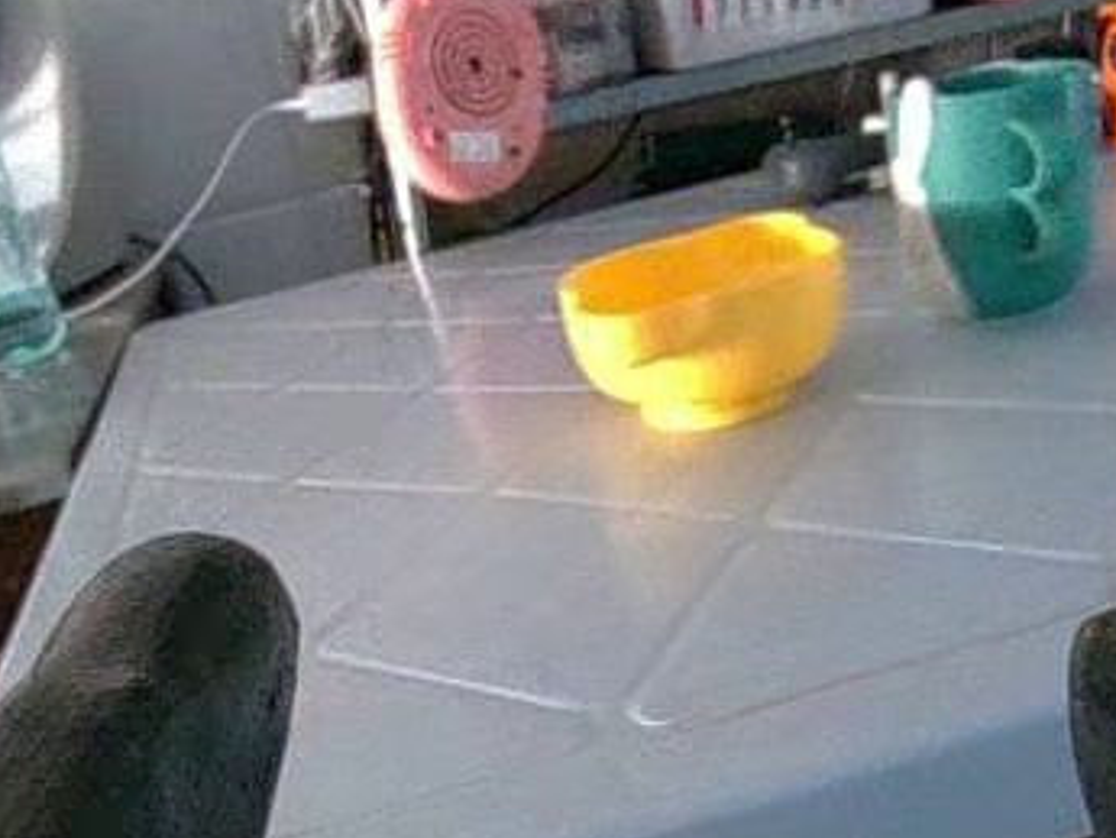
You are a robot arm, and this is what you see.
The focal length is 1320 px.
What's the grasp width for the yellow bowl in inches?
3.7
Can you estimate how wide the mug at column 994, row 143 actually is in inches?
2.8
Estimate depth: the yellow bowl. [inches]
16.5
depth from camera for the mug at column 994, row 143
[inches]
18.5
